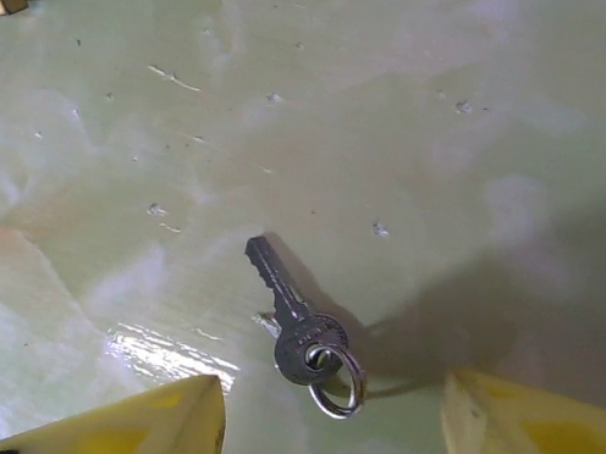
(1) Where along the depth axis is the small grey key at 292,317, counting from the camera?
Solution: I'd say 105 millimeters.
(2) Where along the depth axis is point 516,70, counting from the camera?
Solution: I'd say 96 millimeters.
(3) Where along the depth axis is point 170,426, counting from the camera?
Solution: I'd say 72 millimeters.
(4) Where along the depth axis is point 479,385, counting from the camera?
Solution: I'd say 80 millimeters.
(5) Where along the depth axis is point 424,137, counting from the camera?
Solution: I'd say 100 millimeters.
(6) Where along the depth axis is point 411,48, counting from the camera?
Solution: I'd say 102 millimeters.
